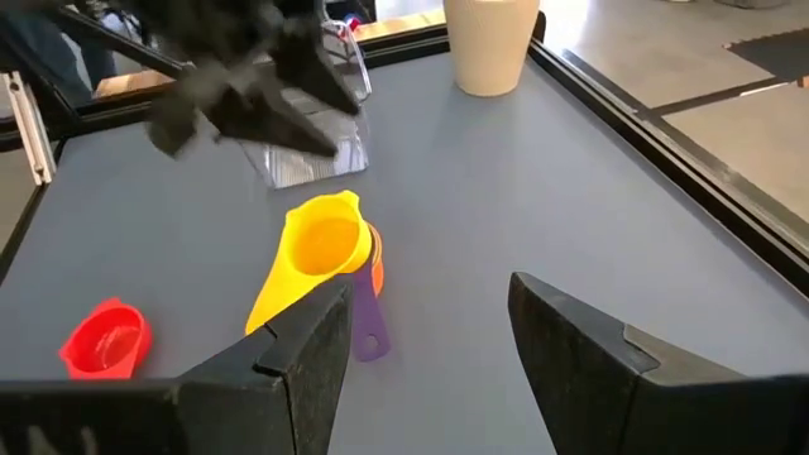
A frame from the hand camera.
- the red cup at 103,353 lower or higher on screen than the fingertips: lower
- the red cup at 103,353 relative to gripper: 280 millimetres left / 175 millimetres down / 206 millimetres forward
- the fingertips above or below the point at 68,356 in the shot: above
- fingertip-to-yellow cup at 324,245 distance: 255 millimetres
